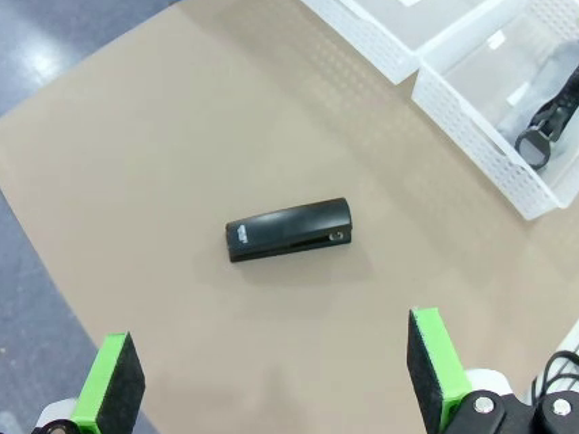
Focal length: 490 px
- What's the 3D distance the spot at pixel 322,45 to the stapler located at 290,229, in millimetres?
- Best guess: 251 millimetres.
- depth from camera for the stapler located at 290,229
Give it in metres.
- Maybe 0.438 metres.
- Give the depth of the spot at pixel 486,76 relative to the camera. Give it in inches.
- Its depth is about 22.3 inches.
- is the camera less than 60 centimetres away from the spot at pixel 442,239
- Yes.
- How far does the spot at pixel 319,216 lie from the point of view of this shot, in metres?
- The spot at pixel 319,216 sits about 0.440 metres away.
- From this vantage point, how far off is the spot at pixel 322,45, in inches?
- 22.1 inches from the camera.
